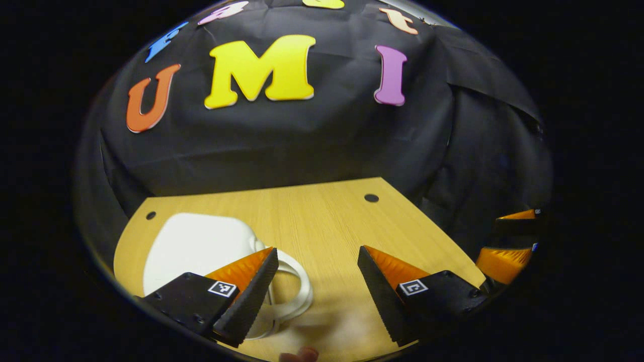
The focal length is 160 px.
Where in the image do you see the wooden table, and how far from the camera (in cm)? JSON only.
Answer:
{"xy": [327, 215], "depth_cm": 43.5}

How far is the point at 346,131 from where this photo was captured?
19.42 inches

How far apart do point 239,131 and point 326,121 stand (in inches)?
10.44

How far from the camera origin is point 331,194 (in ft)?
1.741

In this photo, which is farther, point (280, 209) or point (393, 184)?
point (393, 184)

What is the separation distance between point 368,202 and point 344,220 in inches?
4.91

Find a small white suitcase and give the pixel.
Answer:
(196, 246)

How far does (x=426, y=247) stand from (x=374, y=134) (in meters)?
0.446

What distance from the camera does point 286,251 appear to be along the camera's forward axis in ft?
1.047

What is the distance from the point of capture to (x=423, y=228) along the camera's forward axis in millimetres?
387

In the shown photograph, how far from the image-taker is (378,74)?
391 millimetres

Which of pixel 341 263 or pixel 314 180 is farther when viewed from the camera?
pixel 314 180

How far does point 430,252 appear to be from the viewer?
0.304 metres

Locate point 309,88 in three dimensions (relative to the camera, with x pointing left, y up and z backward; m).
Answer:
(0.033, 0.307, -0.383)

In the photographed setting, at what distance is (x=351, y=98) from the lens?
1.411 feet

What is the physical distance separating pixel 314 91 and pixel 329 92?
0.152ft

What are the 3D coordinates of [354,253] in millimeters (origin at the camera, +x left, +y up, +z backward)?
(-76, -181, -322)

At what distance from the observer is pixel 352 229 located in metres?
0.390

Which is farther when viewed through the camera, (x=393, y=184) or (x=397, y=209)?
(x=393, y=184)
